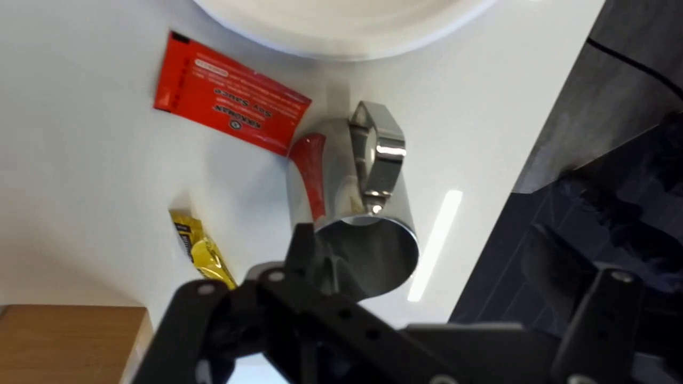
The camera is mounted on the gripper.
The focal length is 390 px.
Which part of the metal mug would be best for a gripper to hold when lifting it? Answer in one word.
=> Handle
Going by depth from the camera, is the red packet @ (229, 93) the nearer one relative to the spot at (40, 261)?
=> yes
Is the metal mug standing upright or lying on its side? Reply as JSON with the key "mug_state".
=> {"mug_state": "upright"}
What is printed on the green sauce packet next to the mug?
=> The packet is red, with white and black print.
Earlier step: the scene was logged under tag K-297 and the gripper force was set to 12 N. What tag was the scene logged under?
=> K-297
